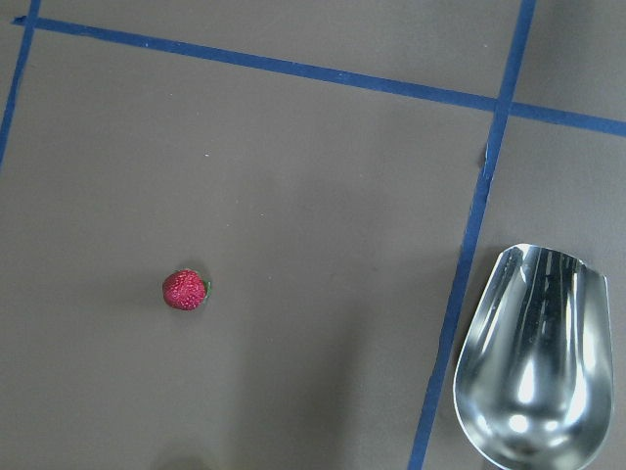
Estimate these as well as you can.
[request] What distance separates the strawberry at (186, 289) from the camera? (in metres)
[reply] about 0.341 m
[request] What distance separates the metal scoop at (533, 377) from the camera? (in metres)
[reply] about 0.307 m
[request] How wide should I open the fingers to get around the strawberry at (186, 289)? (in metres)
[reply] about 0.031 m
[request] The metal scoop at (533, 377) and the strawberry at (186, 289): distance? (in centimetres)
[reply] about 25.4 cm
